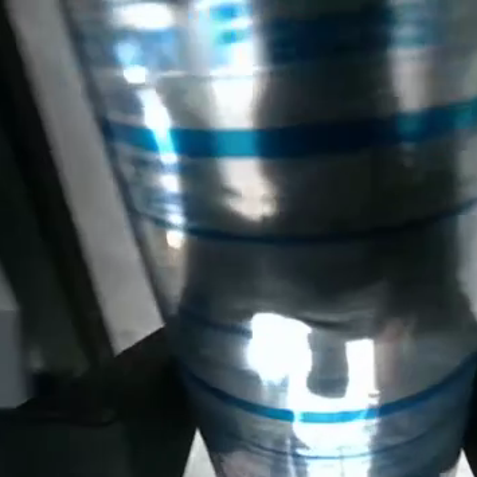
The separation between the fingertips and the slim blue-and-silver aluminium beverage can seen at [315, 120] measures 7.0 centimeters.
